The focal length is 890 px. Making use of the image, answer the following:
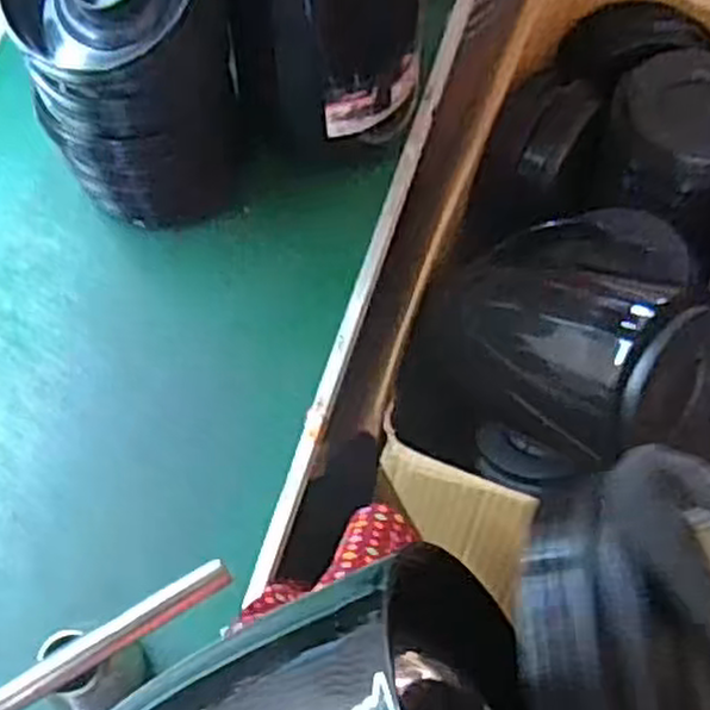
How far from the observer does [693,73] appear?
2.497ft

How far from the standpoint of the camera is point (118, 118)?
598 millimetres

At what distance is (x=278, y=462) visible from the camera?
571mm

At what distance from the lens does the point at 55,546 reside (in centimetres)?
55.2

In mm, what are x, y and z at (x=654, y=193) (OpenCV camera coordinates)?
(235, -118, 756)

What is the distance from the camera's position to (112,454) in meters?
0.579

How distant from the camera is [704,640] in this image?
0.208 m

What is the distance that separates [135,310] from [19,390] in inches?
3.79

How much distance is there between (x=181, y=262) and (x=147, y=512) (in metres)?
0.187

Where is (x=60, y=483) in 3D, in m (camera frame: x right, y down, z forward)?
(-0.195, 0.087, 0.572)

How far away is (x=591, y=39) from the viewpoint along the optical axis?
80.7 cm

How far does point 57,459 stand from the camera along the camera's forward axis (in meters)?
0.580

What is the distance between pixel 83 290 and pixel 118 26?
16.7 centimetres

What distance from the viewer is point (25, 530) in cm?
55.7

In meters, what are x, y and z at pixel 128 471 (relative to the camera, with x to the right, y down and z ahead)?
(-0.150, 0.079, 0.573)

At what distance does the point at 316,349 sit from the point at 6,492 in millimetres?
226
